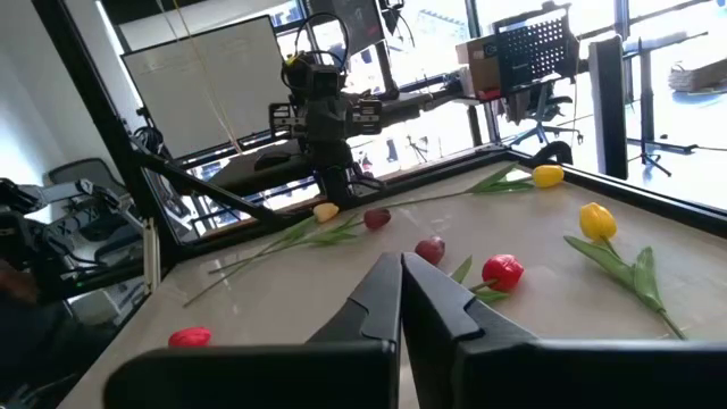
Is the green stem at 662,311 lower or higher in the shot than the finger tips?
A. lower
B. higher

A

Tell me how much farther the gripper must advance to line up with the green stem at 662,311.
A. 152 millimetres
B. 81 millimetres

A

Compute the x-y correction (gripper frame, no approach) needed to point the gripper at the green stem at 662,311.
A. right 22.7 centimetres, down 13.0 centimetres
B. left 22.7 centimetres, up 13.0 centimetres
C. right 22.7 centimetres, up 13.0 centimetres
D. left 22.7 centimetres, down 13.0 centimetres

A

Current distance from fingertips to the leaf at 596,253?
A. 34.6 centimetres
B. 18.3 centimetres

A

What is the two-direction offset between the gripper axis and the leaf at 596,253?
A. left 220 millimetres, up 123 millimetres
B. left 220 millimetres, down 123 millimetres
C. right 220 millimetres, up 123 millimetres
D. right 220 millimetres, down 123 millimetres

D

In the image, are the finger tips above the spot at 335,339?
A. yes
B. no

A

